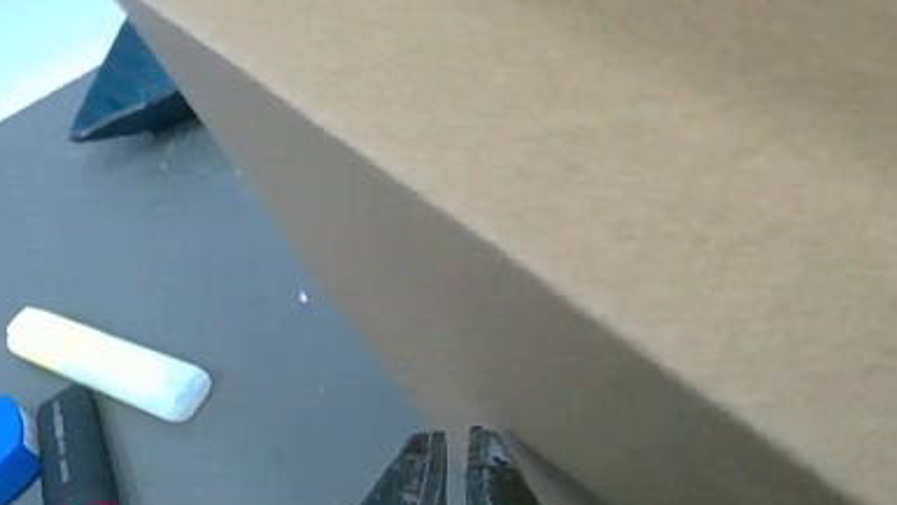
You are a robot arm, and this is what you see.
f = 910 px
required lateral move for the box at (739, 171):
Right.
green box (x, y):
Green box not visible.
